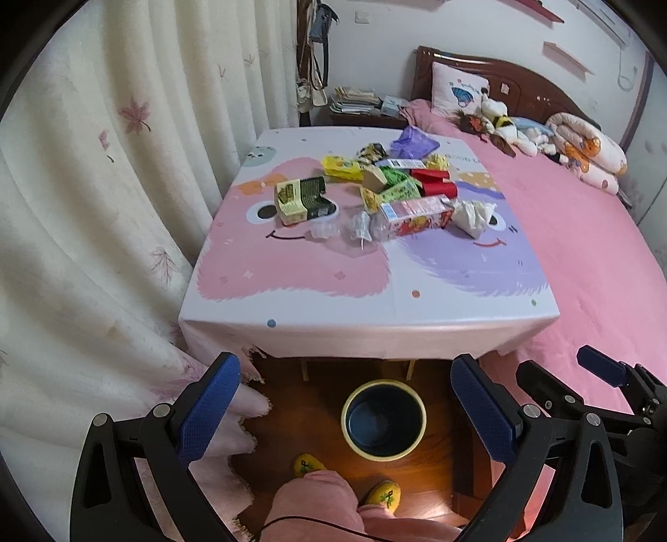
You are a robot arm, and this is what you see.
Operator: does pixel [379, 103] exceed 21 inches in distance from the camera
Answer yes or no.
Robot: yes
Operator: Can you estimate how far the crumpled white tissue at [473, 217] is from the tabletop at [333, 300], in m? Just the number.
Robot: 0.296
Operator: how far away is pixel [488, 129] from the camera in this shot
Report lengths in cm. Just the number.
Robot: 108.1
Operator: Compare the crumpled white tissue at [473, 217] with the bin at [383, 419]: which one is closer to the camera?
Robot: crumpled white tissue
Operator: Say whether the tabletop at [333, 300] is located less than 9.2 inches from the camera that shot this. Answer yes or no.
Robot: no
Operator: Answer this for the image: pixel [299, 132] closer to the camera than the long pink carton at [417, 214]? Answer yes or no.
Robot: no
